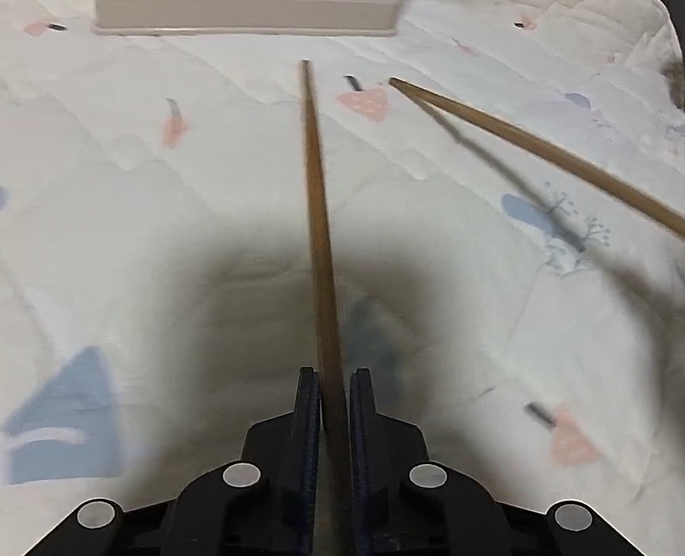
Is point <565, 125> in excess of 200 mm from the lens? Yes.
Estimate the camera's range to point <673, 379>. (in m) 0.167 m.
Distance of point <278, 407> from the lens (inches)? 5.3 in.
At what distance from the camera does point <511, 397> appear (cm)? 14.9 cm.
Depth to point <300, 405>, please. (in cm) 10.5 cm.
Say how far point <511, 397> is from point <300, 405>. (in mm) 81 mm.
